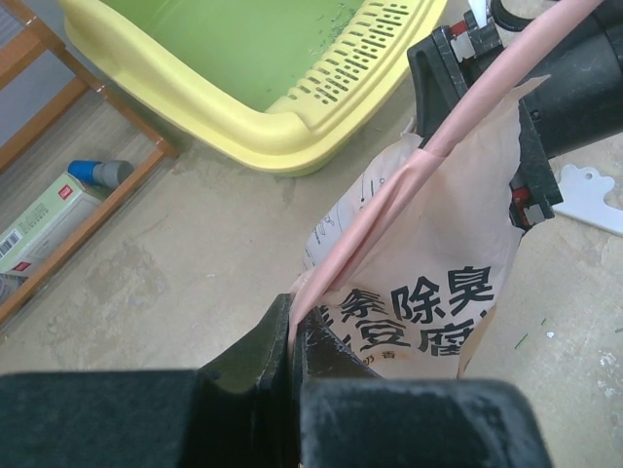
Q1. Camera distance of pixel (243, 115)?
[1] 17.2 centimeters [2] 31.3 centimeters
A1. 2

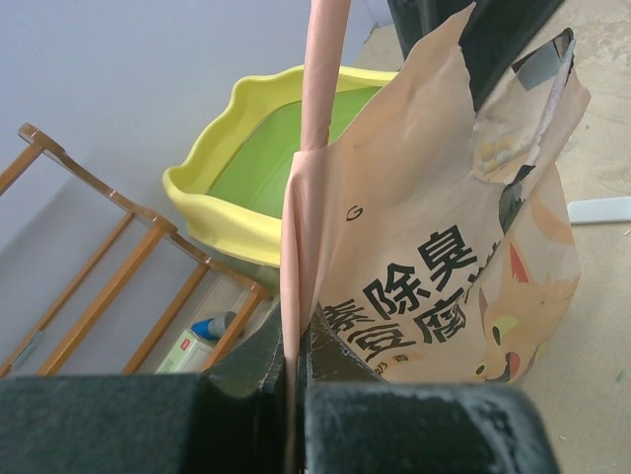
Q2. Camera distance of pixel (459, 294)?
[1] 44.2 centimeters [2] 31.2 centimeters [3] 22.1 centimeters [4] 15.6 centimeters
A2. 4

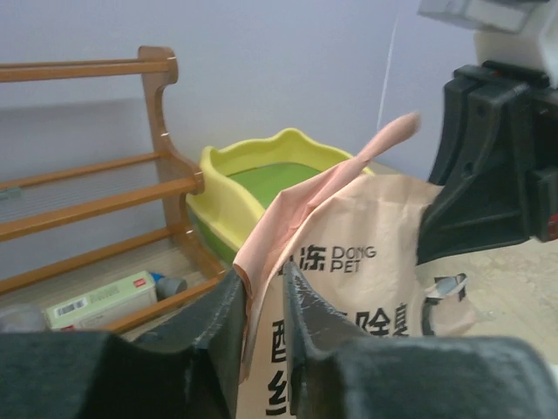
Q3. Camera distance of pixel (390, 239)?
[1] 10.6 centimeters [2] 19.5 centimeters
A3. 2

